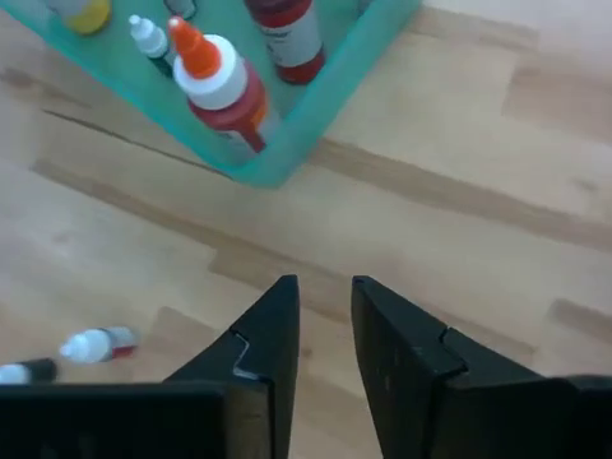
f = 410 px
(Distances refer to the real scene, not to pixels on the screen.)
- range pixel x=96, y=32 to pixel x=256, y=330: 31.2 cm.
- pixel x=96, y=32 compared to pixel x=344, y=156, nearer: Pixel x=344, y=156.
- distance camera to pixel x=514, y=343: 21.7 cm.
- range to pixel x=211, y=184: 26.2 cm.
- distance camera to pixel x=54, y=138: 28.9 cm.
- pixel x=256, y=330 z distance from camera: 7.5 cm.
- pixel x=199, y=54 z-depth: 15.3 cm.
